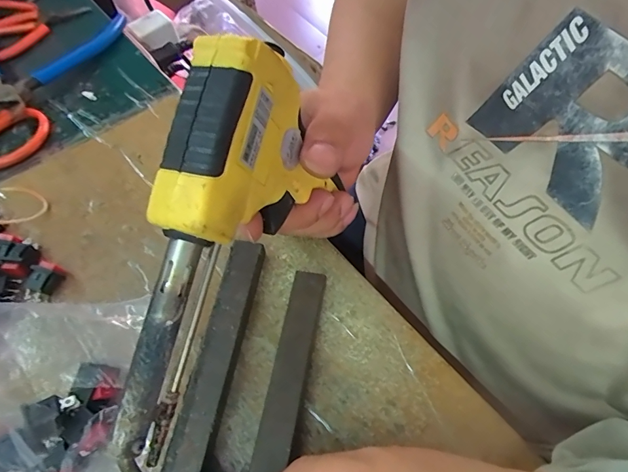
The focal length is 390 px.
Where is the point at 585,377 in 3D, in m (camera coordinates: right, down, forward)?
(0.167, 0.087, 0.221)

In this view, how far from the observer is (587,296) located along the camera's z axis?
0.675ft

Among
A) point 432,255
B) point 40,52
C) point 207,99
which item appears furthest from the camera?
point 40,52

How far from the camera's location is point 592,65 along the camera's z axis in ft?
0.611

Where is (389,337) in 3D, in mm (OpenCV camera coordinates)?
(50, 66, 248)

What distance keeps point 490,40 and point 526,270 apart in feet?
0.438

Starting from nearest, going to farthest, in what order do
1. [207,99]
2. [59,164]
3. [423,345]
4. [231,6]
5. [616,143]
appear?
[207,99]
[616,143]
[423,345]
[59,164]
[231,6]

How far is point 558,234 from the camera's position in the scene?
0.218m

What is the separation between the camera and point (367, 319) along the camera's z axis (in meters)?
0.255

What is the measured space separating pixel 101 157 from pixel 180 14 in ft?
1.974

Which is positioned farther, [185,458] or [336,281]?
[336,281]

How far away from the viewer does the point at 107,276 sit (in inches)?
10.90

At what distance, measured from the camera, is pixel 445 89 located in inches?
10.07

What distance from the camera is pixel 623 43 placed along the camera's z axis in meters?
0.173

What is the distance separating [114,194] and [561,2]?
0.980ft

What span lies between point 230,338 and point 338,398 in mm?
74

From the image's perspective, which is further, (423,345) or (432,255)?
(432,255)

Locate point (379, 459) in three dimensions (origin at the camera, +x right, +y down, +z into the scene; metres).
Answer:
(0.028, 0.096, 0.161)

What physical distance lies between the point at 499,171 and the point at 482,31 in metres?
0.081

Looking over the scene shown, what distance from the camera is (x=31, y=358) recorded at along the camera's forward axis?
0.222 metres

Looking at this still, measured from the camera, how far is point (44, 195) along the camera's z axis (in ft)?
0.999

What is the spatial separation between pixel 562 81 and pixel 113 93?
33.6 centimetres

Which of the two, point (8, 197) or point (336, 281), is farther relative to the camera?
point (8, 197)
